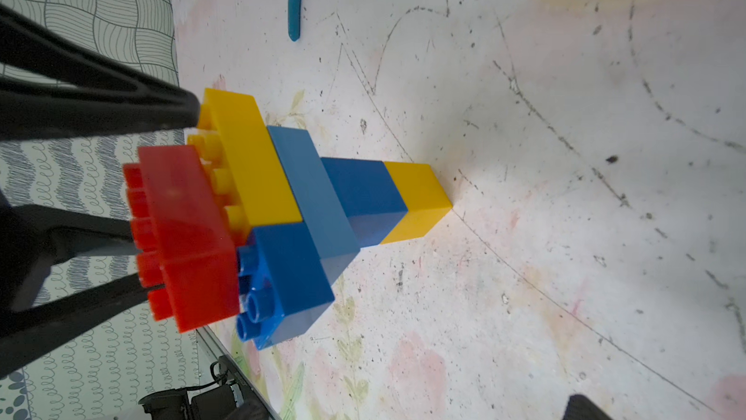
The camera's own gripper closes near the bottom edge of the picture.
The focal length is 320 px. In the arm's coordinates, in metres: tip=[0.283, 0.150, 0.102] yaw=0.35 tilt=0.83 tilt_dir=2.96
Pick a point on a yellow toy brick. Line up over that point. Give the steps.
Yellow toy brick: pixel (428, 202)
Spot straight below the gripper: (533, 331)
Error right in the picture ≈ -0.053 m
Error up in the picture ≈ 0.061 m
Picture right, in the arm's axes = (cos(yaw), sin(yaw)) = (cos(0.35), sin(0.35)) = (0.939, 0.343)
Picture up, in the arm's axes = (-sin(yaw), cos(yaw)) = (-0.343, 0.939)
Move = error right × picture right + error up × picture up = -0.053 × (0.939, 0.343) + 0.061 × (-0.343, 0.939) = (-0.071, 0.039) m
Goal = tip + move = (0.283, 0.150) + (-0.071, 0.039) = (0.212, 0.189) m
Length of the move = √((-0.071)² + 0.039²) = 0.081 m
Already lined up (within 0.02 m)? 0.081 ≥ 0.02, so no
